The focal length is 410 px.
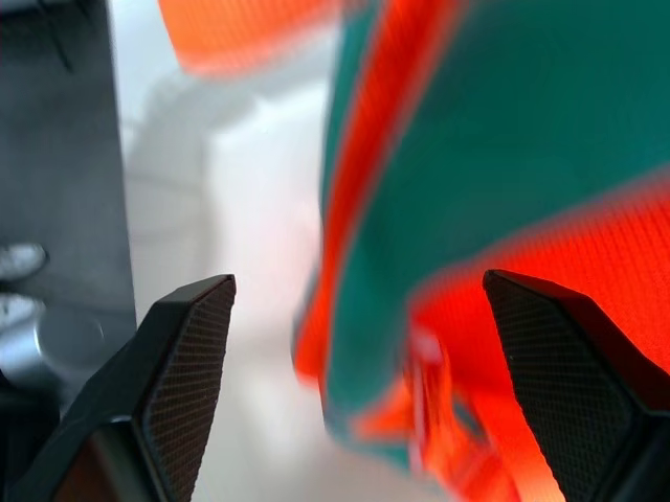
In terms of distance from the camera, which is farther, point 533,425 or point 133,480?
point 533,425

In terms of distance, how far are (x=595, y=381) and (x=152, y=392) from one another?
0.07m

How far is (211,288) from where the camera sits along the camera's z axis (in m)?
0.09

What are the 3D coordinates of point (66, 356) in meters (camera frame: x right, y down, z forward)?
(-0.241, 0.098, 0.376)

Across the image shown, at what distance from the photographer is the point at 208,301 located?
87 millimetres

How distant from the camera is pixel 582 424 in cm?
6.8

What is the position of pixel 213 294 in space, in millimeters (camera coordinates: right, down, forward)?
(-25, 10, 90)

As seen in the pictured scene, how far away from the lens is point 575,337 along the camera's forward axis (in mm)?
71

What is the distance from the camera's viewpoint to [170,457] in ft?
0.22

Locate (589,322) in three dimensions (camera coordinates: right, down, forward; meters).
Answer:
(0.046, 0.013, 0.072)

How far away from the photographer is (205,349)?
8.3 cm

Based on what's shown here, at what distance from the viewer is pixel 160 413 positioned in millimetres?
62

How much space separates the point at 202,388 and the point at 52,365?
1.228ft

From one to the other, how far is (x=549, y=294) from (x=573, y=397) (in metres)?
0.02

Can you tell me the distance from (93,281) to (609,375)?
1024mm

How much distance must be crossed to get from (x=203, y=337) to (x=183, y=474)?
24 millimetres

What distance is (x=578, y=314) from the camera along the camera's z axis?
74 mm

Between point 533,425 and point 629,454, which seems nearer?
point 629,454

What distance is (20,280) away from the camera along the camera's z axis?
926mm

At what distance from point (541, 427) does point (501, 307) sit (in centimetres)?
2.7
